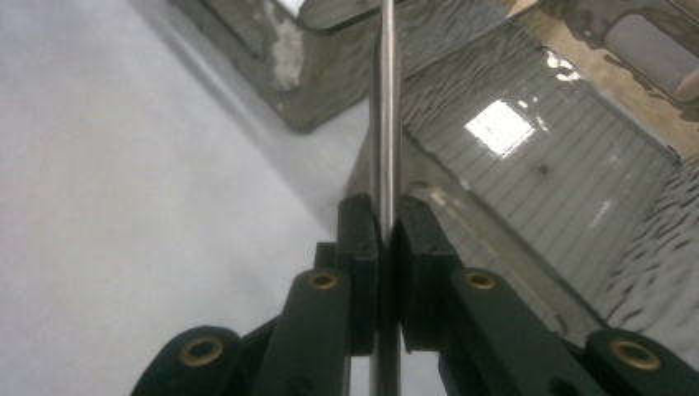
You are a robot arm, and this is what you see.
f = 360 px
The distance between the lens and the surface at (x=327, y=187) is 21 centimetres.
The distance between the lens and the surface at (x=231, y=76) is 23 centimetres.
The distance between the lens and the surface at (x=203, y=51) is 23 centimetres.
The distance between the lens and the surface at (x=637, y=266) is 21 centimetres.
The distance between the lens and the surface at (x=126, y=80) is 21 centimetres.
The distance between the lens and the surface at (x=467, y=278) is 7 centimetres.
